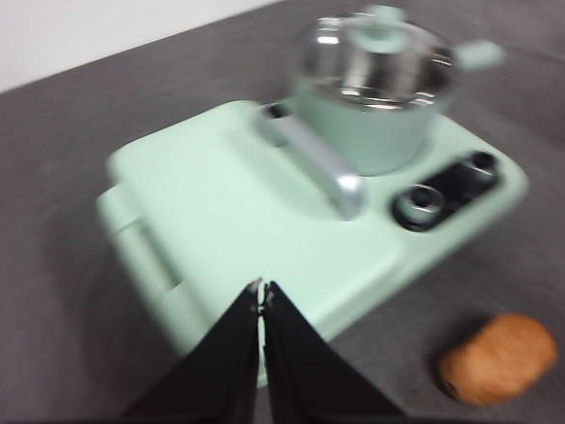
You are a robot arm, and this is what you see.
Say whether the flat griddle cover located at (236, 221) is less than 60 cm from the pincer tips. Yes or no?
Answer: yes
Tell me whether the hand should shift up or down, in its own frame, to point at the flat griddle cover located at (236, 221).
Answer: down
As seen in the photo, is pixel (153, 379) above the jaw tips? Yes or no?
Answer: no
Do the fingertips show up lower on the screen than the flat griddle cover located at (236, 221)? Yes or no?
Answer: yes
